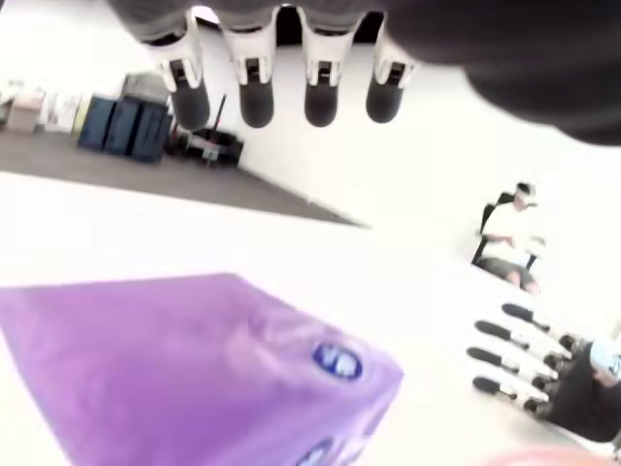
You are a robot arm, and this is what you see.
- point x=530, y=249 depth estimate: 276 centimeters.
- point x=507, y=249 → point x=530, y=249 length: 23 centimeters.
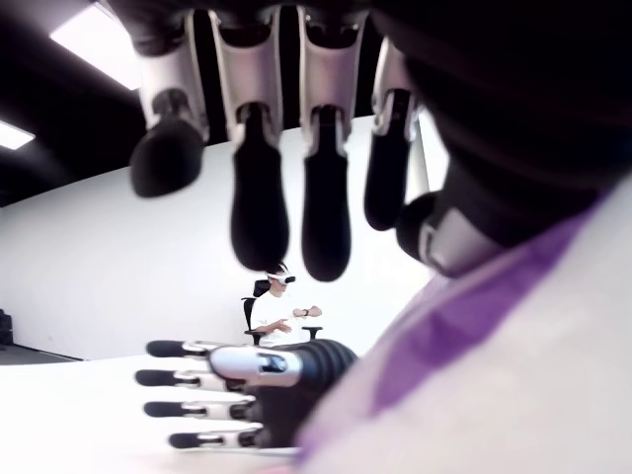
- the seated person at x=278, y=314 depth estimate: 309 centimeters.
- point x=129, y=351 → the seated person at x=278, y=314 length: 165 centimeters.
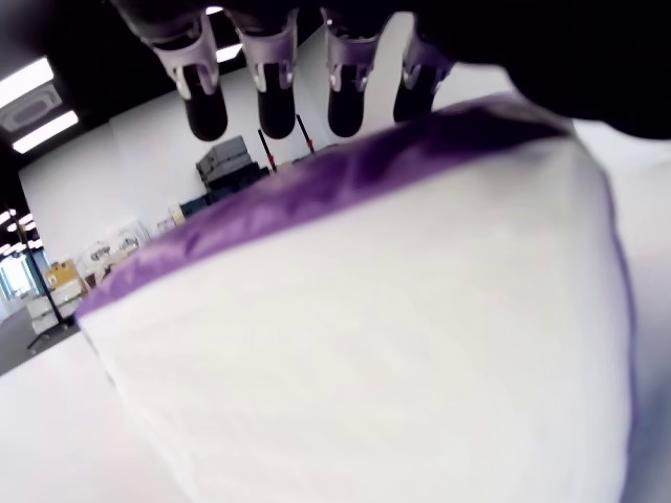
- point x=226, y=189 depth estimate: 425 centimeters.
